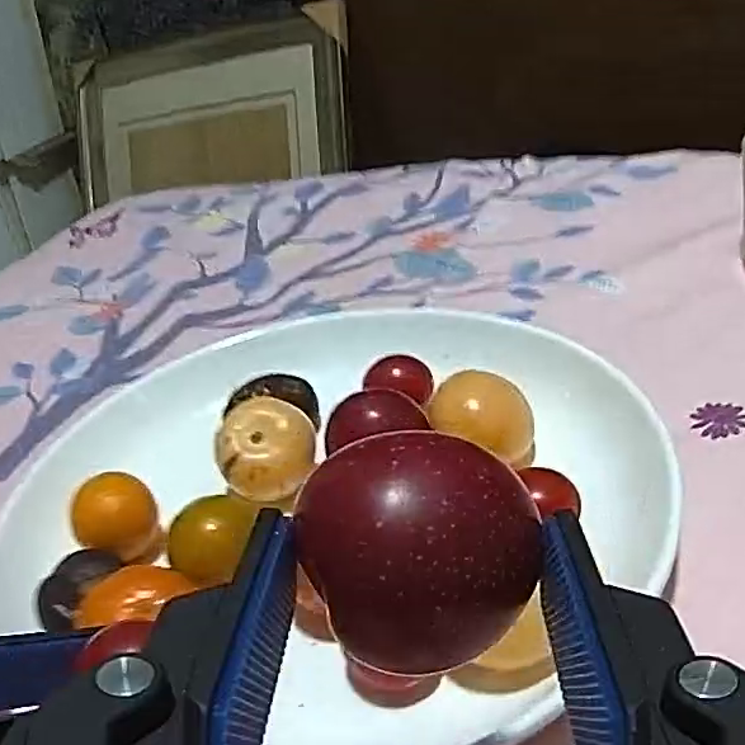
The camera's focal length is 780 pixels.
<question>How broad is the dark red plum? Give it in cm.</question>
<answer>3.5 cm</answer>
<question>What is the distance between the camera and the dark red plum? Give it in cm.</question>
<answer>10.6 cm</answer>
